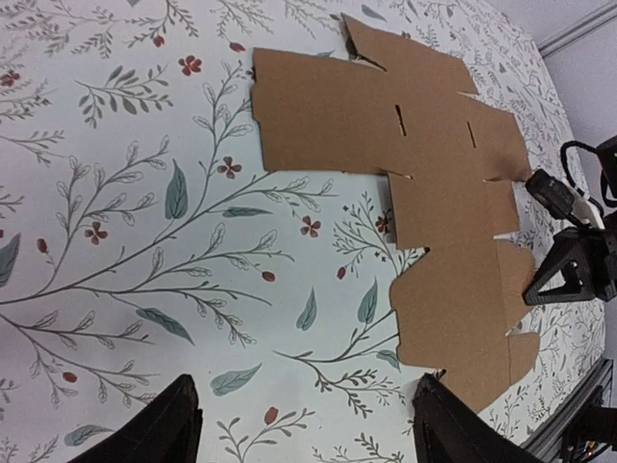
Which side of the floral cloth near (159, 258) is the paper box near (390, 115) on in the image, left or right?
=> Right.
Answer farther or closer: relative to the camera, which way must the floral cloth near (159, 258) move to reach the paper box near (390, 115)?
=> Farther.
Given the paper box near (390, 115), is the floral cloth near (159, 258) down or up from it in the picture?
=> Down.
